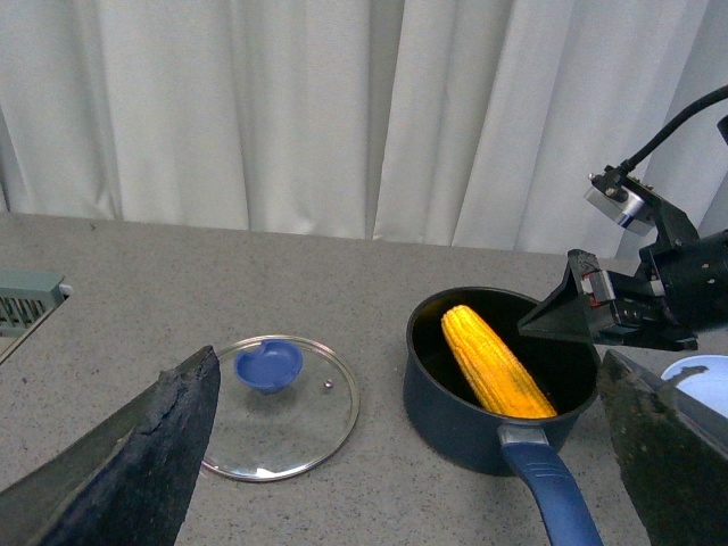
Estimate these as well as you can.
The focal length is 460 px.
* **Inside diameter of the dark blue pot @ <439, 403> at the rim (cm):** 16.1cm
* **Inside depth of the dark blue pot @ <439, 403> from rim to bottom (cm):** 7.7cm
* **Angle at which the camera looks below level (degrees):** 33°
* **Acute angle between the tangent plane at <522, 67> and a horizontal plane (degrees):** 87°
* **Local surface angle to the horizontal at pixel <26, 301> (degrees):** 87°
